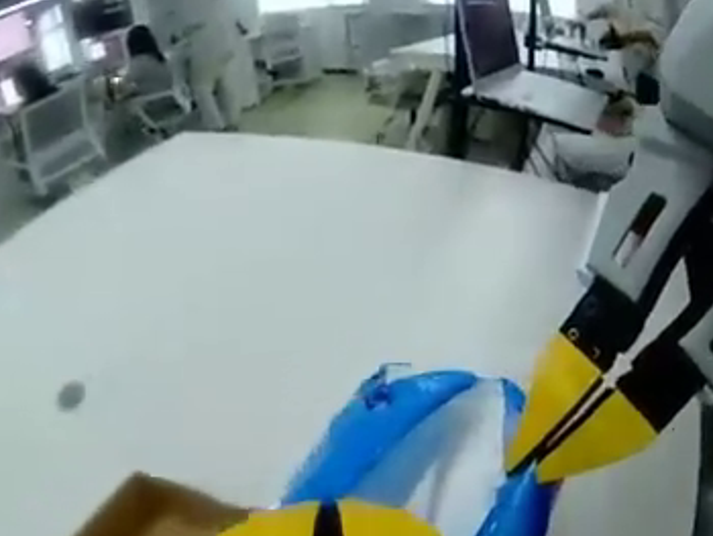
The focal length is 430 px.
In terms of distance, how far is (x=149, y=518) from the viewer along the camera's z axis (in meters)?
0.26

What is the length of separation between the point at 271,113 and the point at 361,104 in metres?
0.83

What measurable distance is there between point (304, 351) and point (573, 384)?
325 mm

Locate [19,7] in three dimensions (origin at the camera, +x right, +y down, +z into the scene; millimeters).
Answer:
(-3995, -3388, 3309)

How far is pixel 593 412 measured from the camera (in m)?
0.11

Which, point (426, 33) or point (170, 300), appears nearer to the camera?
point (170, 300)

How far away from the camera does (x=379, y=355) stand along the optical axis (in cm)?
40.7

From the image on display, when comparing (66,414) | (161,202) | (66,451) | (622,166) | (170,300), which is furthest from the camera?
(622,166)

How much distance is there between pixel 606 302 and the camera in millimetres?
116

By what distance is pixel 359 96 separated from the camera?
13.129 feet

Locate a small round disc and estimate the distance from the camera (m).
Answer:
(70, 398), 0.372 m

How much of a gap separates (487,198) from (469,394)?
53.9 centimetres

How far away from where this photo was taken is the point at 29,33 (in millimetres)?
2112

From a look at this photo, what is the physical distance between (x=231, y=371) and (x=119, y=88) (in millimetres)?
3525

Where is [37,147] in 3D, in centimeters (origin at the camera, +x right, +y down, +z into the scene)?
(-176.9, -73.5, 187.4)

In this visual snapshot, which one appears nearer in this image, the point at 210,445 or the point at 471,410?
the point at 471,410

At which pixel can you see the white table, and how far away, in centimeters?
(273, 274), 52.3 centimeters

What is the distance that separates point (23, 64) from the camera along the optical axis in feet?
5.68

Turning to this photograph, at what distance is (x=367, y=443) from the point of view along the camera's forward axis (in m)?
0.14
